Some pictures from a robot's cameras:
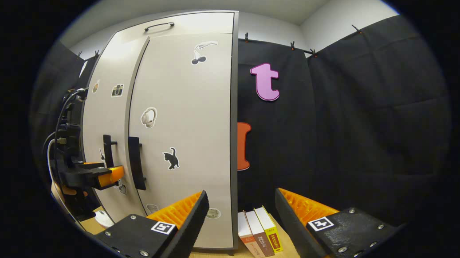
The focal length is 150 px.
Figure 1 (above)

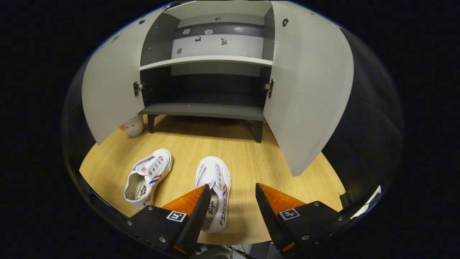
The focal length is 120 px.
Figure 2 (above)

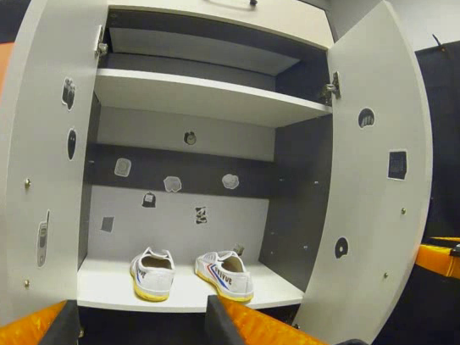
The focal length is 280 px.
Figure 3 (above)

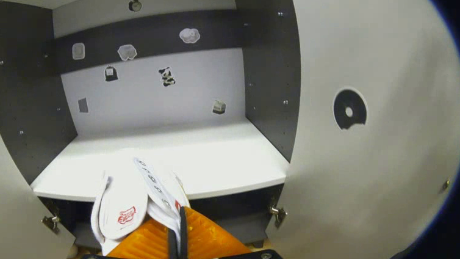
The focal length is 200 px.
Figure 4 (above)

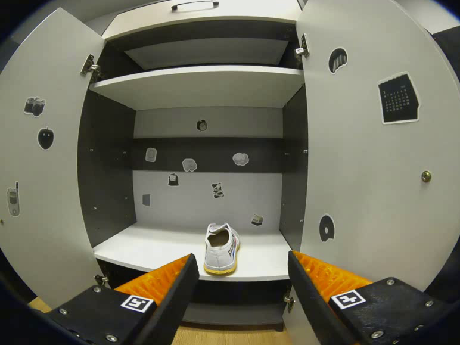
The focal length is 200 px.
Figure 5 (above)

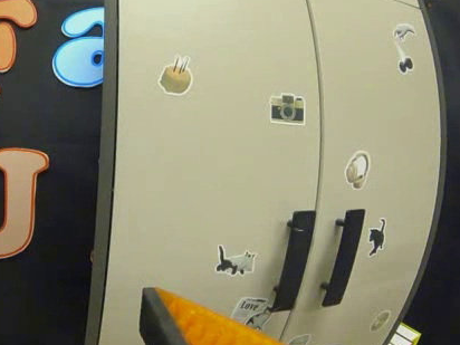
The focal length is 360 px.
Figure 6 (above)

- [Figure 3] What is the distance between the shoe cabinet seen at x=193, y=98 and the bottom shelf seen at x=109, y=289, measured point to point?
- approx. 20 inches
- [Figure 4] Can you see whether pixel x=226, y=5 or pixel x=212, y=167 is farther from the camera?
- pixel x=226, y=5
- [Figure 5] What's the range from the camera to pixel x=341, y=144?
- approx. 8 inches
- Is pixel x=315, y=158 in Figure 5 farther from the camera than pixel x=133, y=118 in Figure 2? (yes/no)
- no
